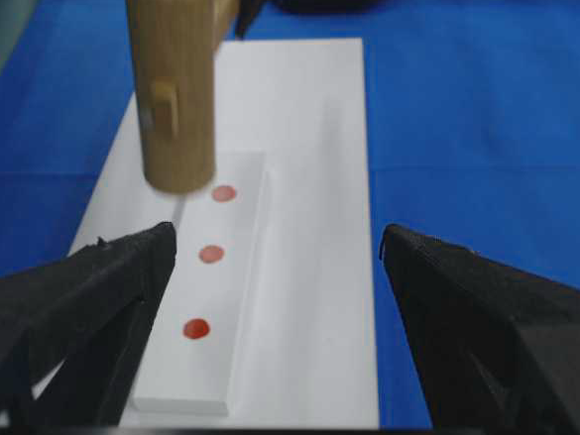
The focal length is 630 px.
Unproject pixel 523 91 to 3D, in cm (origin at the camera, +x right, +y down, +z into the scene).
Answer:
(22.0, -11.8, 59.8)

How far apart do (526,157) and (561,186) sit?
4.2 centimetres

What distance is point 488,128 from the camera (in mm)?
561

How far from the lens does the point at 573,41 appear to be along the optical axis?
2.157 ft

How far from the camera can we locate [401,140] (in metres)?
0.554

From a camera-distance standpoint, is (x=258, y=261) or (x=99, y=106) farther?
(x=99, y=106)

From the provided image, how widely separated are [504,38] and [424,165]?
0.230 metres

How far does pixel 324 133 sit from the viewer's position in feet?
1.834

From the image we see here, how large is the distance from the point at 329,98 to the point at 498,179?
0.572 ft

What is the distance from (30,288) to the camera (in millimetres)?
108

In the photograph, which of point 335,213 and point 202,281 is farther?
point 335,213

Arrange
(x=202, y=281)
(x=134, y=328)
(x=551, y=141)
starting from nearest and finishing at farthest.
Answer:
(x=134, y=328), (x=202, y=281), (x=551, y=141)

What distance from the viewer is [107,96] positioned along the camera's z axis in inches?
24.38

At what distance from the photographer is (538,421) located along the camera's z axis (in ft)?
0.288

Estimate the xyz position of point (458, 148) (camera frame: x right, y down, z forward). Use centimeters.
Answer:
(14.4, -5.9, 54.4)

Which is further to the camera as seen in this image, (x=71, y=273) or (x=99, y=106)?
(x=99, y=106)

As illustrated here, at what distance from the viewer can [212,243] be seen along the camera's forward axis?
0.446 meters

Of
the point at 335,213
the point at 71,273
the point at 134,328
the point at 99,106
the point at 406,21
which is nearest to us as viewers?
the point at 71,273

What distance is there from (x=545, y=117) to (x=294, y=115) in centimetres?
22.4

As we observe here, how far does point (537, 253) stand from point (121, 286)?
0.393 m

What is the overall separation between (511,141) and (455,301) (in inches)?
18.49

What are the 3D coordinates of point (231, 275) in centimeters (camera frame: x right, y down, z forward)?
(-3.9, 3.9, 42.5)

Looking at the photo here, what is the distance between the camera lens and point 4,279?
0.112 meters
